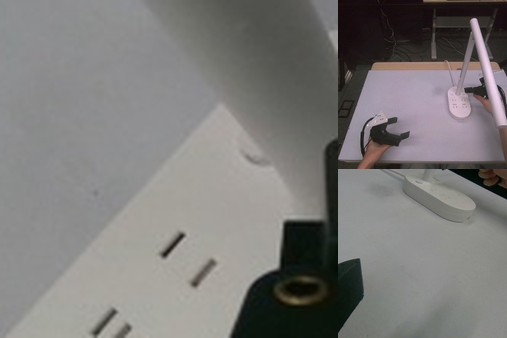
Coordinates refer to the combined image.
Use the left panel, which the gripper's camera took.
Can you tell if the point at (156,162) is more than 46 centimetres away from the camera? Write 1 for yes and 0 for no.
0
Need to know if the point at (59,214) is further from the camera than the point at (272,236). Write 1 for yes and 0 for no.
1
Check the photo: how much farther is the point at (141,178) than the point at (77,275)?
About 4.5 centimetres
